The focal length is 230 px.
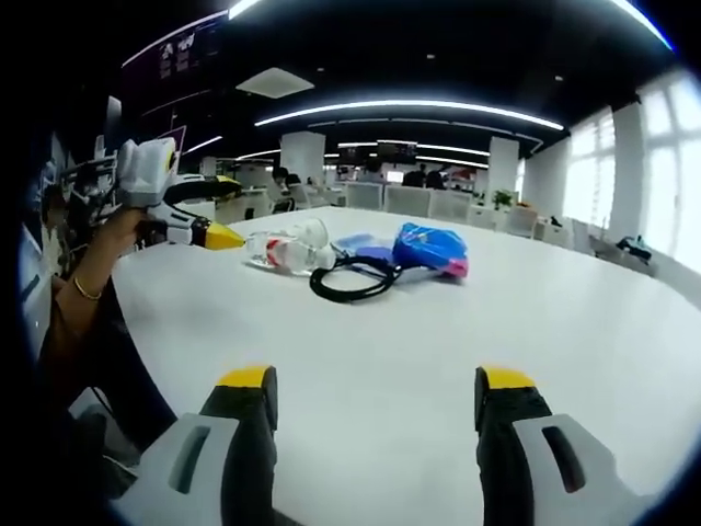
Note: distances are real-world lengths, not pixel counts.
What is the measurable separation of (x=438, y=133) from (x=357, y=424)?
626.5cm

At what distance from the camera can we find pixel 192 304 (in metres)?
0.244

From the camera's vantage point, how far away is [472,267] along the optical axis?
1.525 ft

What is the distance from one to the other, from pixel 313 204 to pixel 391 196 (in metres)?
1.606

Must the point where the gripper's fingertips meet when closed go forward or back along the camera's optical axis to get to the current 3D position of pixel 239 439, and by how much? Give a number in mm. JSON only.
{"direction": "back", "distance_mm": 79}

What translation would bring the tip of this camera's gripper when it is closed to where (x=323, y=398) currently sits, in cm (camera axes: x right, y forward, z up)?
(-4.6, 2.6, -4.4)

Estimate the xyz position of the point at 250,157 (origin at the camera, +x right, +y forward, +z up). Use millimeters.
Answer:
(-3150, 5043, 2891)

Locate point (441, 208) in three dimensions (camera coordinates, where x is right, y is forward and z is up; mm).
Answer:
(708, 2161, 572)

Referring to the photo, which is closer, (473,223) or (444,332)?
(444,332)

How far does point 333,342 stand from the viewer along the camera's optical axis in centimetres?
22.1

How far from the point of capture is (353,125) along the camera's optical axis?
526.2cm

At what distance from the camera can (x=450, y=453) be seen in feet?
0.362

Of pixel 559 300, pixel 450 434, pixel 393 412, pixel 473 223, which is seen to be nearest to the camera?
pixel 450 434

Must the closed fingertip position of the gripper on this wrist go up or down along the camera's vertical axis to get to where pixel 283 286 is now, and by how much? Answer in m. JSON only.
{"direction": "up", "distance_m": 0.026}

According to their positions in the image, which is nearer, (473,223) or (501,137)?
(473,223)

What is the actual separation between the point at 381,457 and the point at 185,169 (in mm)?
7388

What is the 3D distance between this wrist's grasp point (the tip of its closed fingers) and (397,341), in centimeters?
10.5

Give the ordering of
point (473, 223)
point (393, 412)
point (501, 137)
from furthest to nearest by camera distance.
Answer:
point (501, 137)
point (473, 223)
point (393, 412)

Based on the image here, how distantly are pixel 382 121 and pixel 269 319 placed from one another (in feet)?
19.953

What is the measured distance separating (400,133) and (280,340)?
20.223 ft

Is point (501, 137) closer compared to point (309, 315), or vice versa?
point (309, 315)

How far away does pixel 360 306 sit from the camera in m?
0.291

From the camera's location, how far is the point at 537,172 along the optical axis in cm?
437.3

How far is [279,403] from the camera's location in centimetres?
14.2

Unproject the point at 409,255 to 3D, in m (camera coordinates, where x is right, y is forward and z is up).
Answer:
(0.065, 0.381, 0.018)

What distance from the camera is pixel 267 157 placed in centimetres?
521.0

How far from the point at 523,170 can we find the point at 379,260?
688.6cm
